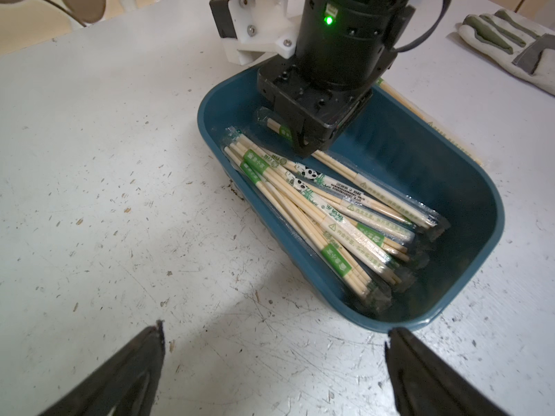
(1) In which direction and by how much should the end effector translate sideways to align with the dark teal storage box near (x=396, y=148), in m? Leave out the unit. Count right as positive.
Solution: 0.125
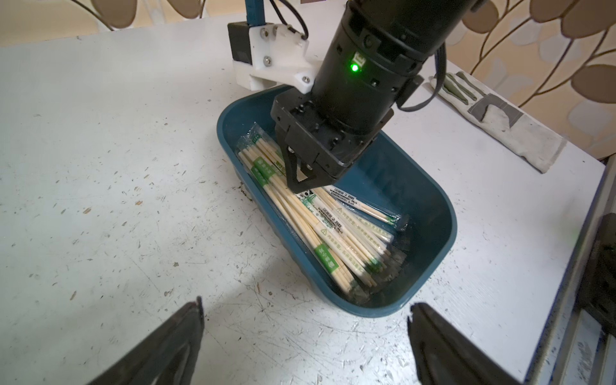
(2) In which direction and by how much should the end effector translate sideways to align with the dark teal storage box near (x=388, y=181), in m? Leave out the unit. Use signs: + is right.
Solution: 0.104
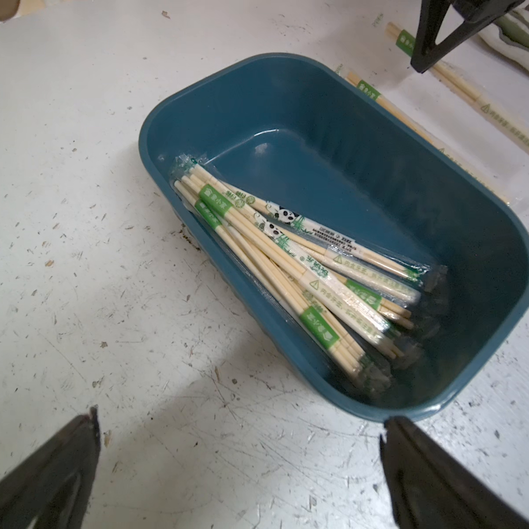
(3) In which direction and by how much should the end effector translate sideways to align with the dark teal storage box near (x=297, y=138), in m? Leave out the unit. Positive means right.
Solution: 0.055
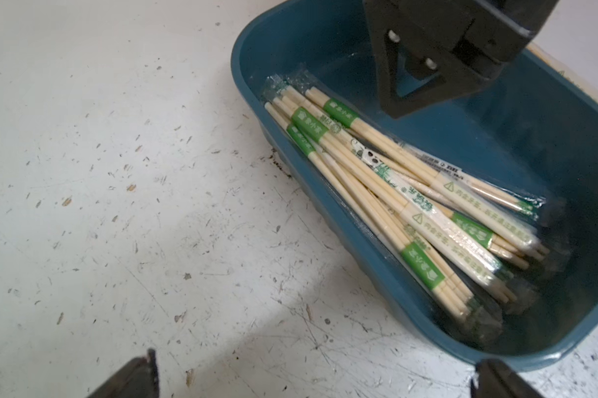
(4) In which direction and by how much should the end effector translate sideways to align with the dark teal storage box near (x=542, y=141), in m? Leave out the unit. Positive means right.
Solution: 0.157
